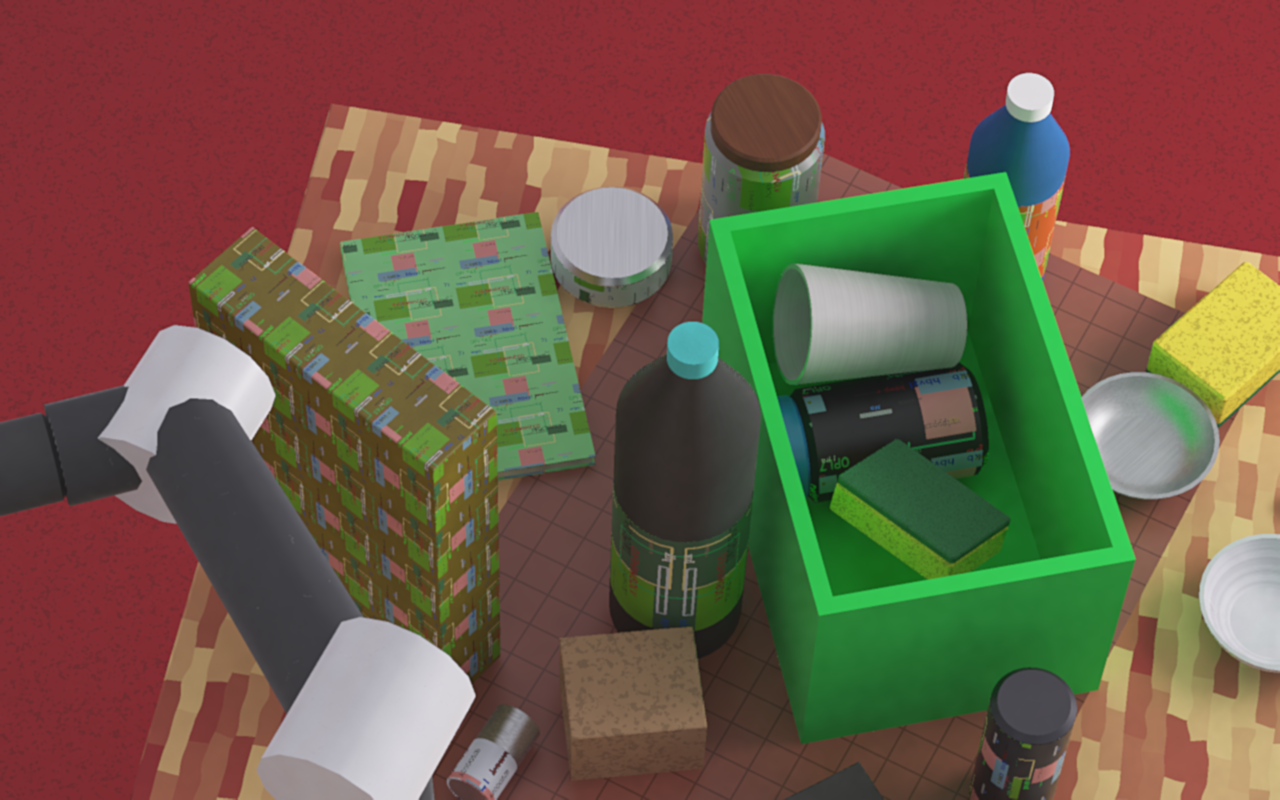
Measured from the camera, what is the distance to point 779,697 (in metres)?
2.293

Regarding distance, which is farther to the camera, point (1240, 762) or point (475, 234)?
point (475, 234)

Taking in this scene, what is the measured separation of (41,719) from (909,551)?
1.324m

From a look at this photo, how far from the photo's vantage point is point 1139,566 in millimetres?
2353

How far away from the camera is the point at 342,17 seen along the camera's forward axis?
3.797 m

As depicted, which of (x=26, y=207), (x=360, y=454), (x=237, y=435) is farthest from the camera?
(x=26, y=207)

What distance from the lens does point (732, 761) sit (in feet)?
7.437

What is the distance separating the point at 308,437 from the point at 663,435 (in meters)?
0.216

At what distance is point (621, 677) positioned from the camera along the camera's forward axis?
2231 mm

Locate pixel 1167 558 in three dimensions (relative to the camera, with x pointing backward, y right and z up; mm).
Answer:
(-2357, 353, -106)

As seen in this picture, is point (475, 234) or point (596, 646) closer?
point (596, 646)

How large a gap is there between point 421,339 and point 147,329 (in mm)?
1201

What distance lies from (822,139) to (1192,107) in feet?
4.821

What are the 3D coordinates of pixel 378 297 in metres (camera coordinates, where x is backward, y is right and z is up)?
(-2.441, -0.181, 0.071)

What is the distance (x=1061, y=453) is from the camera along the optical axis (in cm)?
224.9

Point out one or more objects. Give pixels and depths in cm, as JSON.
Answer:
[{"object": "book", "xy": [484, 328], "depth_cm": 242.9}, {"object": "jar", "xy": [883, 417], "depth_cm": 231.8}]

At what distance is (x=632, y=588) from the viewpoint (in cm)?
224.7

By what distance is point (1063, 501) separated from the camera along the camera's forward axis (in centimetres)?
226.5
